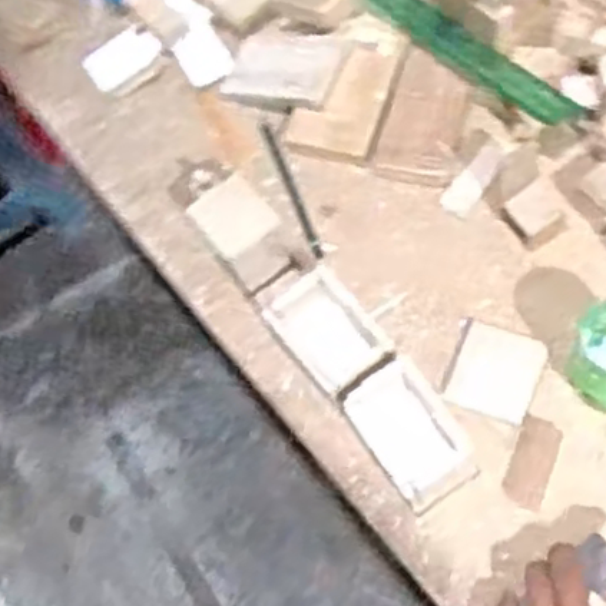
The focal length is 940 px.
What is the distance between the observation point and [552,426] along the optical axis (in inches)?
26.11

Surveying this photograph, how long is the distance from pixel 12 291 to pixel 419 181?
116.3 centimetres

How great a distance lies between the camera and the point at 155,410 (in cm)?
160.4

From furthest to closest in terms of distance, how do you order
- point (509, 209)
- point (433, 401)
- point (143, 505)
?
point (143, 505) > point (509, 209) > point (433, 401)

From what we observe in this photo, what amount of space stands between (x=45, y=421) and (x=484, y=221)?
1.11 m

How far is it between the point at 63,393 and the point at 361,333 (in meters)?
1.08

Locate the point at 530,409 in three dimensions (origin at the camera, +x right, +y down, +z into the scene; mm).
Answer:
(165, 77, 669)

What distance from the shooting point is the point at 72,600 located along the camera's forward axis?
4.981 ft

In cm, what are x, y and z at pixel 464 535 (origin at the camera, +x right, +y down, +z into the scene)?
(11.4, 16.3, 65.0)

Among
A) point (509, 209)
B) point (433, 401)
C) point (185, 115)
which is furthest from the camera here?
point (185, 115)

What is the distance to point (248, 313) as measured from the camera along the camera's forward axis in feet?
2.45

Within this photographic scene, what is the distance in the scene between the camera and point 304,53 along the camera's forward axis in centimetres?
82.2

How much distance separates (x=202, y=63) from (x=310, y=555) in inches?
34.53

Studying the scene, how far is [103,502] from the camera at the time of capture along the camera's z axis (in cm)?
157.5

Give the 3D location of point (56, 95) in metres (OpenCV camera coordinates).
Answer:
(-0.212, -0.180, 0.852)

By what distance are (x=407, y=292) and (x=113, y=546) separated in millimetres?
979

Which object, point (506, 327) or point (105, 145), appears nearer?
point (506, 327)

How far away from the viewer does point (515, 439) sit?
0.67 meters

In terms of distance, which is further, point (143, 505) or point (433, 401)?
point (143, 505)

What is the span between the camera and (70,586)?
1531mm

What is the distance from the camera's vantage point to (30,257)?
5.760ft

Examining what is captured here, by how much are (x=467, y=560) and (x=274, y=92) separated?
42.3 centimetres

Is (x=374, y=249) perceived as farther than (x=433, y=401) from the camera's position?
Yes
